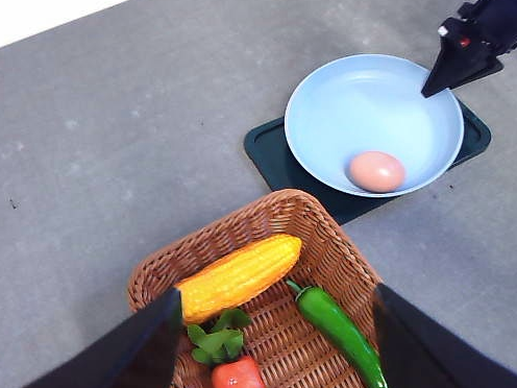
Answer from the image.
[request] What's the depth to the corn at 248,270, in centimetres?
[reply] Approx. 43.8 cm.
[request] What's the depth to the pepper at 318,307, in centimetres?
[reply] Approx. 43.0 cm.
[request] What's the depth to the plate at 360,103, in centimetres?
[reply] Approx. 62.6 cm.
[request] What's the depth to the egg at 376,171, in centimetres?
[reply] Approx. 51.6 cm.
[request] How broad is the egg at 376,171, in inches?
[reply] Approx. 2.4 in.
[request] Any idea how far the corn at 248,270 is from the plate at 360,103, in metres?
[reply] Approx. 0.297 m.
